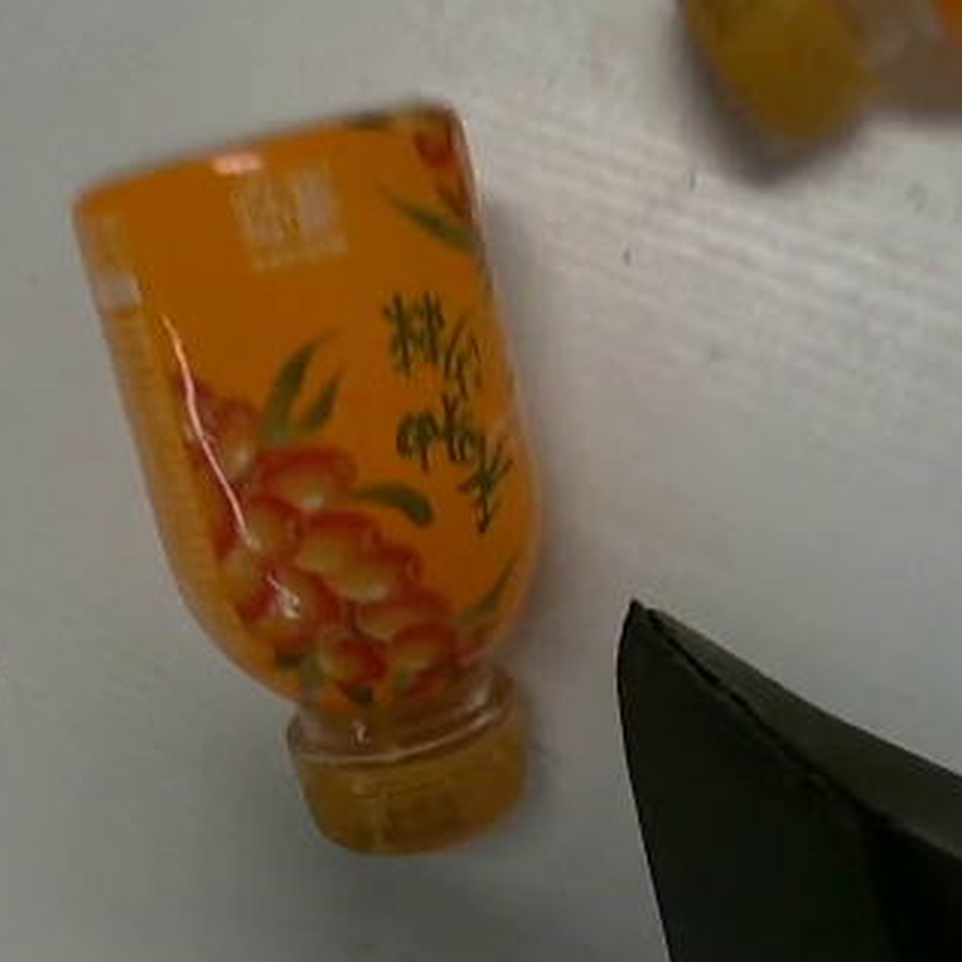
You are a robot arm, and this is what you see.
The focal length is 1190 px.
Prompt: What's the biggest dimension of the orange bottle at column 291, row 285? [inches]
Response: Around 4.5 inches

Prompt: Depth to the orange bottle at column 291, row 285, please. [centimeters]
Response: Around 16.2 centimeters

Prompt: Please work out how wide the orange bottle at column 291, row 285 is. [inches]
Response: Around 2.3 inches

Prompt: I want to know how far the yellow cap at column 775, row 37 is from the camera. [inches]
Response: Around 6.9 inches

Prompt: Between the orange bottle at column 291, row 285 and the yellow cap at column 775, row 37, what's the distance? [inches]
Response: Around 3.3 inches

